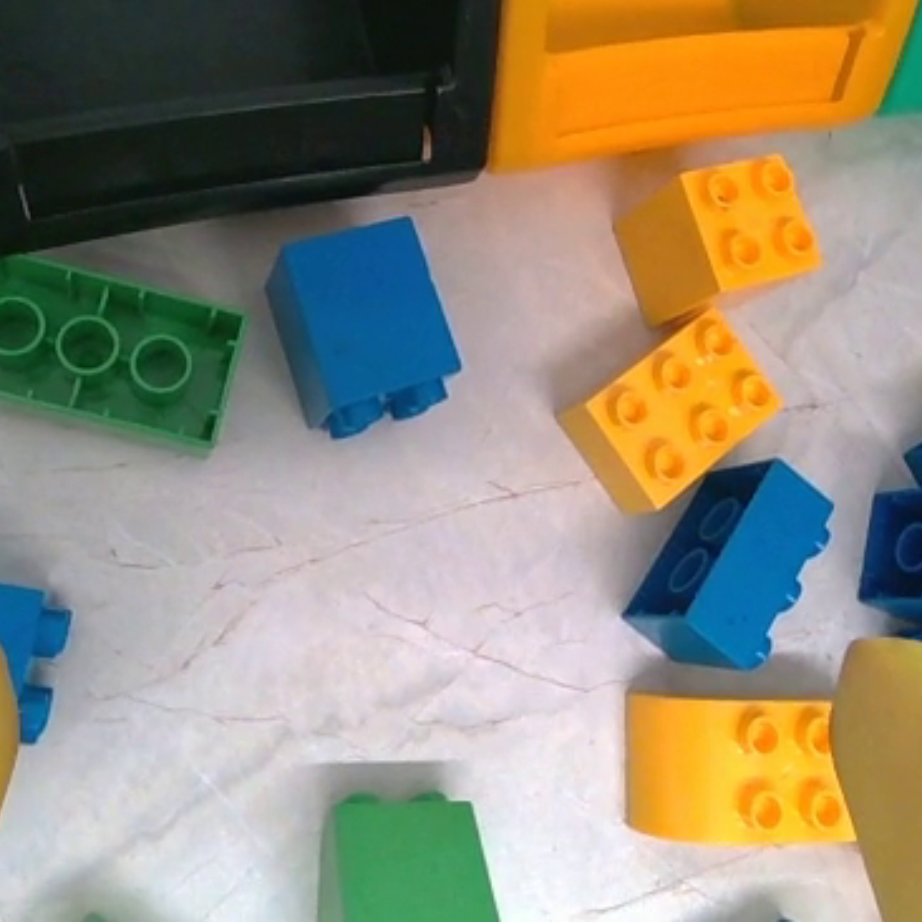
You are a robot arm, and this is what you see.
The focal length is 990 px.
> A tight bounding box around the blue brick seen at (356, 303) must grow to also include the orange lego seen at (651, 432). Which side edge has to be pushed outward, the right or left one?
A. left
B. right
B
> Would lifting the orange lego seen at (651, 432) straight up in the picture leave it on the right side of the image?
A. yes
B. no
A
